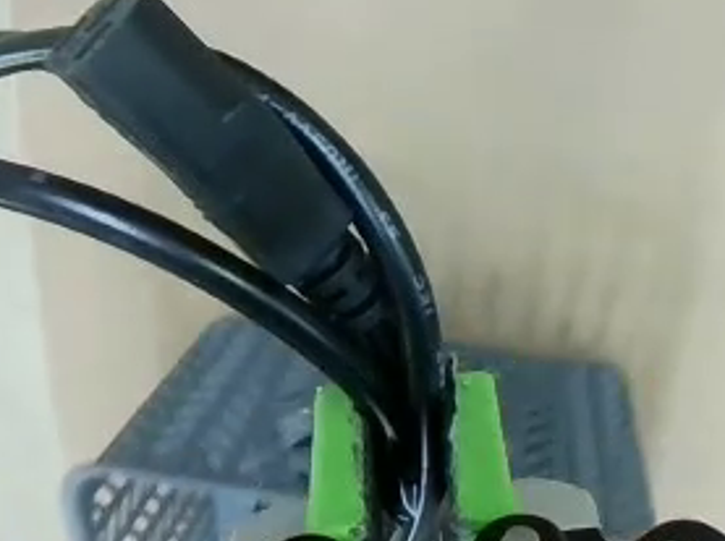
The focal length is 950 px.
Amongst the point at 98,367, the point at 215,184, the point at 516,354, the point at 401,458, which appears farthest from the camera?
the point at 98,367

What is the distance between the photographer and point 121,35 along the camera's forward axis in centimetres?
11.0

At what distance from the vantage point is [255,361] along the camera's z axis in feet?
1.309

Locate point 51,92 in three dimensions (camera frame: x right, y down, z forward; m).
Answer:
(-0.140, -0.078, 0.405)

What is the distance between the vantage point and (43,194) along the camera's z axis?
12.0 centimetres

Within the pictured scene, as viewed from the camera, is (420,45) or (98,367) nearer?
(420,45)

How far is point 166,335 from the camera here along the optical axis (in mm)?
452

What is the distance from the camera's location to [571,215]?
1.248 feet

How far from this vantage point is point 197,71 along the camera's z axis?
0.381 feet

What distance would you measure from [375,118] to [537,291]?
0.331ft

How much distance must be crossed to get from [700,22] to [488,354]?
0.169 m

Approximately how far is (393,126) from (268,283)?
257mm

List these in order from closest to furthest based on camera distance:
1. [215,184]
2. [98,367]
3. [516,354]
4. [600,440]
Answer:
[215,184]
[600,440]
[516,354]
[98,367]

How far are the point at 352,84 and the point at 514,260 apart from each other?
10.0cm

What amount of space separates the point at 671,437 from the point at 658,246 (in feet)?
0.328

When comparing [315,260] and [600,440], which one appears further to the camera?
[600,440]

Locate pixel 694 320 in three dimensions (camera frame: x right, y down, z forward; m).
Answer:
(0.142, 0.023, 0.391)

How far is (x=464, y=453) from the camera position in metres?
0.132

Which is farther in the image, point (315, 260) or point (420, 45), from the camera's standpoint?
point (420, 45)

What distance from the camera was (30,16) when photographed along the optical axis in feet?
1.275

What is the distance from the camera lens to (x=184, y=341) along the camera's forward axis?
1.480 ft

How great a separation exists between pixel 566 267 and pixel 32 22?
0.833 ft

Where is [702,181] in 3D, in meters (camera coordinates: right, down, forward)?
(0.136, -0.035, 0.361)
